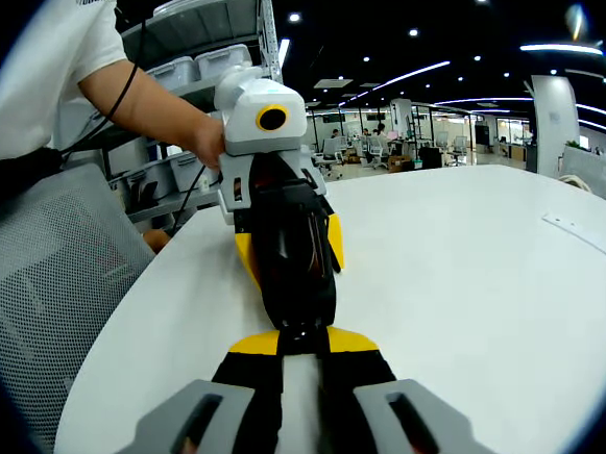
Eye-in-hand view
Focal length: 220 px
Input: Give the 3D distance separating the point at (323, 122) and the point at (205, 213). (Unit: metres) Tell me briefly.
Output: Estimated: 5.667 meters.
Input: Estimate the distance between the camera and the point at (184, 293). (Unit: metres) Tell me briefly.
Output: 0.186 meters.
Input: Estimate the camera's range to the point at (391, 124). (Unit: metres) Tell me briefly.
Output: Around 5.052 meters.
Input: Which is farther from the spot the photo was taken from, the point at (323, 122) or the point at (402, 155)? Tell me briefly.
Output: Probably the point at (323, 122).
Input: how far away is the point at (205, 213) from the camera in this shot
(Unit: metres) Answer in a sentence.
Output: The point at (205, 213) sits about 0.468 meters away.
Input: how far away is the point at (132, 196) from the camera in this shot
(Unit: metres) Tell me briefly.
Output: Approximately 1.097 meters.
